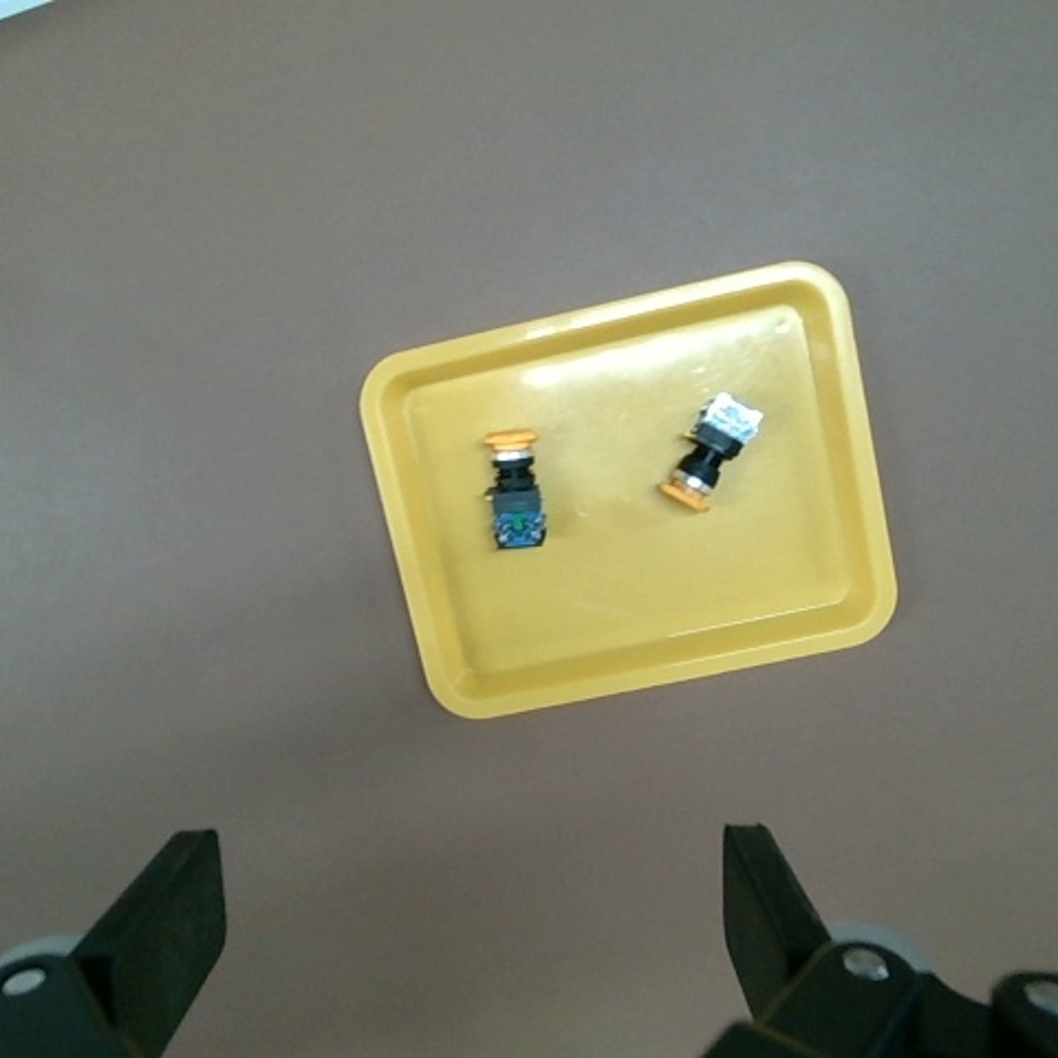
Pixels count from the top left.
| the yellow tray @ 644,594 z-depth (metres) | 0.617 |
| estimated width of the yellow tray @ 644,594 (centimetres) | 33.4 |
